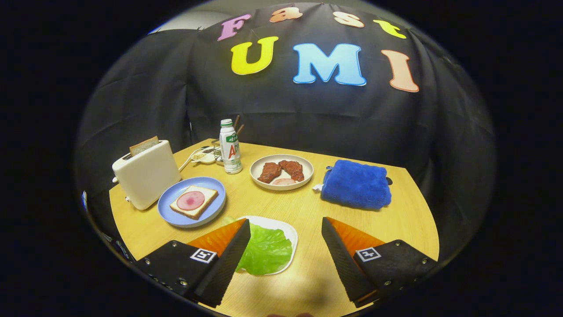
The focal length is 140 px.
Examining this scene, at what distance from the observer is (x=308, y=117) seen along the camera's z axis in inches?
25.09

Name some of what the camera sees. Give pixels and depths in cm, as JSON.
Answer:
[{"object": "leafy greens", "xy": [266, 251], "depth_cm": 19.4}, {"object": "bottle", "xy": [230, 147], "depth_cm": 43.3}, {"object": "white tray", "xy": [288, 230], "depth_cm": 25.0}, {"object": "blue plate", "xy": [176, 218], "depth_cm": 23.0}, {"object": "desk", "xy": [396, 207], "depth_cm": 29.2}, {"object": "bread", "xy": [194, 201], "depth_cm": 28.8}]

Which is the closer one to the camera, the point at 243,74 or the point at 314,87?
the point at 314,87

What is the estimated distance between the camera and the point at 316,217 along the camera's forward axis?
0.981 ft

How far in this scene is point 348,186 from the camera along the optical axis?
31.6 centimetres

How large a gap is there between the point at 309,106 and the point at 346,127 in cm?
20.5

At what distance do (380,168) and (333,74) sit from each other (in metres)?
0.500

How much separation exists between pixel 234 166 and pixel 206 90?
683 millimetres

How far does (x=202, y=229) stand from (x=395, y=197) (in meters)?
0.542

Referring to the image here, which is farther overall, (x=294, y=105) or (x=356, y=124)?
(x=294, y=105)

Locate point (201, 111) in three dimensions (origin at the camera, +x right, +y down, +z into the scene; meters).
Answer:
(-0.574, -0.386, 0.787)

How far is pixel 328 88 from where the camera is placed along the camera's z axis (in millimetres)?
542

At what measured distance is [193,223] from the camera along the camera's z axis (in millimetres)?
214

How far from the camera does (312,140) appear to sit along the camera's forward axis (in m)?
0.681

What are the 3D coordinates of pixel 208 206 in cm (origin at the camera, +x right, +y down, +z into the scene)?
(-19.1, 13.1, 29.6)

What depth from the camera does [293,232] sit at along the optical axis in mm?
245

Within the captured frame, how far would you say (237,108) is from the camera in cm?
71.9

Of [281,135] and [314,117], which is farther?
[281,135]
